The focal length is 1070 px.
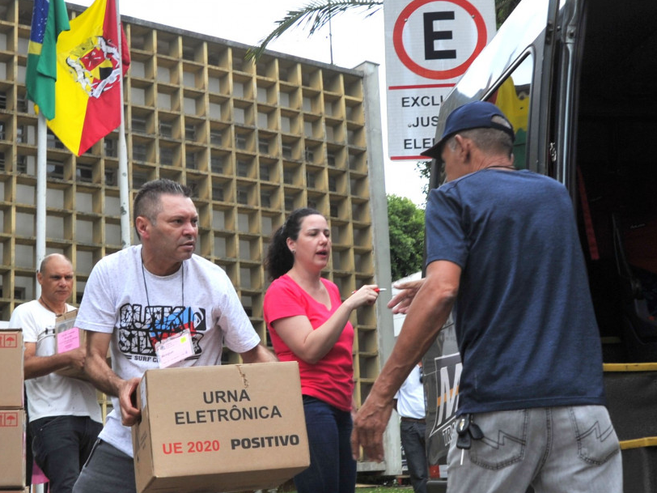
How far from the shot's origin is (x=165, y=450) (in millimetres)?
3136

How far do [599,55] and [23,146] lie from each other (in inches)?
418

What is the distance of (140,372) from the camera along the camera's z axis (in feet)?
12.0

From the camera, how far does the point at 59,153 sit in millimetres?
14911

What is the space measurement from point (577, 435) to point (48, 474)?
124 inches

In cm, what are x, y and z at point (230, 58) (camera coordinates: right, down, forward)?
(-154, -290, 1659)

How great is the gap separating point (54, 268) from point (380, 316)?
37.2 ft

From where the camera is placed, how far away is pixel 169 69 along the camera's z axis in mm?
16103

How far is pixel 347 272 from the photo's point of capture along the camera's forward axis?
17212mm

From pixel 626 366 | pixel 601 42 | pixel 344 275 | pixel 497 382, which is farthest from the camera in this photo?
pixel 344 275

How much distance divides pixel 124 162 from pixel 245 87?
160 inches

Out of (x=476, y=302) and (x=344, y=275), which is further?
(x=344, y=275)

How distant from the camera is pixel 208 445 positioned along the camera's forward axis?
3.19m

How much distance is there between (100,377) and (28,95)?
30.2ft

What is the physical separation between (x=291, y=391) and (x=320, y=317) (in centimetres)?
123

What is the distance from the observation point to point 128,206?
44.5 ft

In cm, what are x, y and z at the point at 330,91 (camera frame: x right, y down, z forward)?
(1, -254, 1766)

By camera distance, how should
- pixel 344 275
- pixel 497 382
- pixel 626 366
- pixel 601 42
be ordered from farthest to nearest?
pixel 344 275
pixel 601 42
pixel 626 366
pixel 497 382

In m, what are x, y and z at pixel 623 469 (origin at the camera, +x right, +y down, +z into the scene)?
(1.00, 0.76, 3.68)

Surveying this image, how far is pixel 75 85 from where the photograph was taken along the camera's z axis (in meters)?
12.0

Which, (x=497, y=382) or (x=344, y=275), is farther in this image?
(x=344, y=275)

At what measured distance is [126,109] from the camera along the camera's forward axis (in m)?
15.4

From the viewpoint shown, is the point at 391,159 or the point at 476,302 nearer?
the point at 476,302
